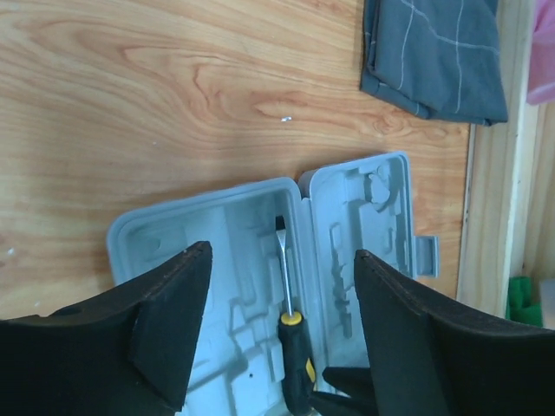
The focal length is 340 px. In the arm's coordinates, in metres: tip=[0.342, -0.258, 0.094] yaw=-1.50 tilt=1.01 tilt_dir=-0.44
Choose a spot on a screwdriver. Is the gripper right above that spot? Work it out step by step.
Screwdriver: at (299, 381)
Spot straight below the gripper: (207, 235)
Error right in the image ≈ 0.066 m
Error up in the image ≈ -0.108 m
Image right, in the arm's axes = (cos(yaw), sin(yaw)) = (cos(-1.50), sin(-1.50)) = (0.071, -0.997)
Image up, in the arm's axes = (-sin(yaw), cos(yaw)) = (0.997, 0.071)
Move = error right * image right + error up * image up = 0.066 * (0.071, -0.997) + (-0.108) * (0.997, 0.071) = (-0.103, -0.073) m
New position = tip + move = (0.342, -0.258) + (-0.103, -0.073) = (0.239, -0.331) m
Length of the move = sqrt((-0.103)^2 + (-0.073)^2) = 0.126 m
Lined up (within 0.02 m)? 0.126 >= 0.02, so no
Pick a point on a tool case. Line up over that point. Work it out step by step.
Tool case: at (348, 207)
Spot straight below the gripper: (207, 235)
Error right in the image ≈ 0.121 m
Error up in the image ≈ 0.016 m
Image right, in the arm's axes = (cos(yaw), sin(yaw)) = (cos(-1.50), sin(-1.50)) = (0.071, -0.997)
Image up, in the arm's axes = (-sin(yaw), cos(yaw)) = (0.997, 0.071)
Move = error right * image right + error up * image up = 0.121 * (0.071, -0.997) + 0.016 * (0.997, 0.071) = (0.025, -0.120) m
New position = tip + move = (0.342, -0.258) + (0.025, -0.120) = (0.367, -0.378) m
Length of the move = sqrt(0.025^2 + (-0.120)^2) = 0.123 m
Lined up before moving (within 0.02 m)? 0.123 >= 0.02, so no
